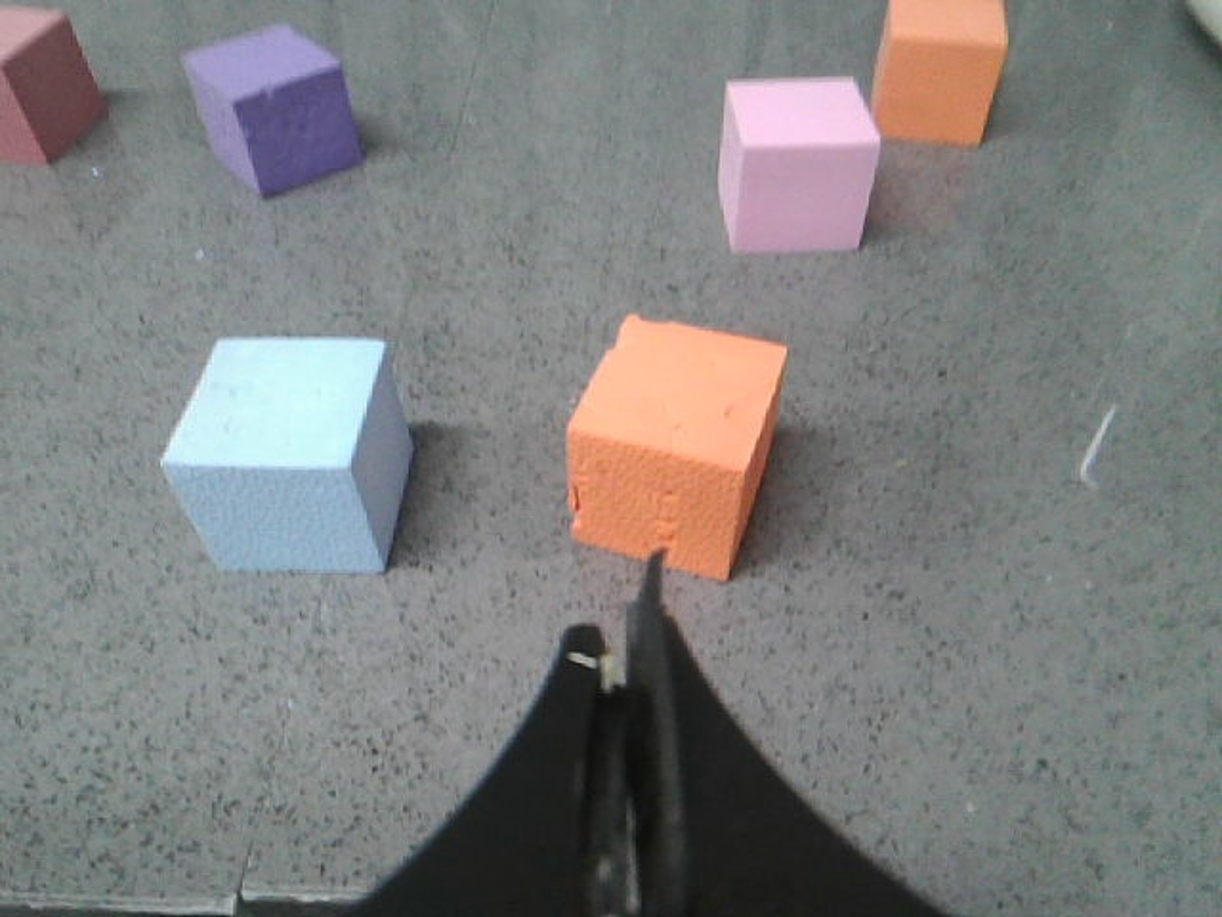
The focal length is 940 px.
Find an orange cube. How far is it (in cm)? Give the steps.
Pixel: (673, 425)
Edges: (636, 557), (699, 328)
Size in pixels = √((699 - 636)² + (557 - 328)²) = 238 px
True size ≈ 8.3 cm
Depth = focal length · true size / size in pixels = 940 · 8.3 / 238 = 32.8 cm
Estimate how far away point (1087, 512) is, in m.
0.35
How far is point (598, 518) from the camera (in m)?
0.33
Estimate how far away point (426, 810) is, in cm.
27.6
